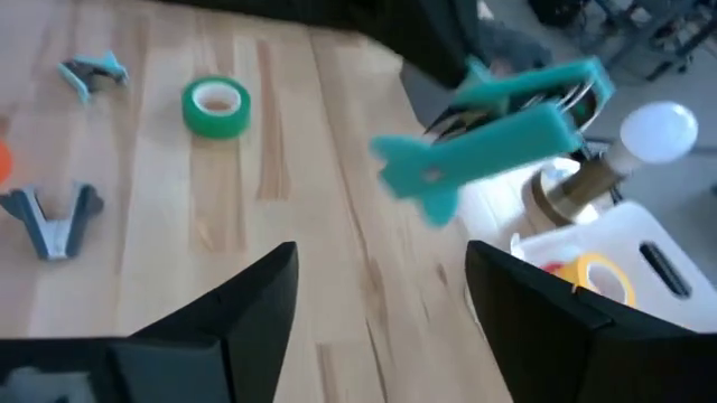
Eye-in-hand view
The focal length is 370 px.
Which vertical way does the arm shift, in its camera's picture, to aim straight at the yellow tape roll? down
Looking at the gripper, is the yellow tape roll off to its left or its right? right
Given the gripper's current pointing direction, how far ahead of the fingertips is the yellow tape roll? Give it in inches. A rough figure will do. 7 in
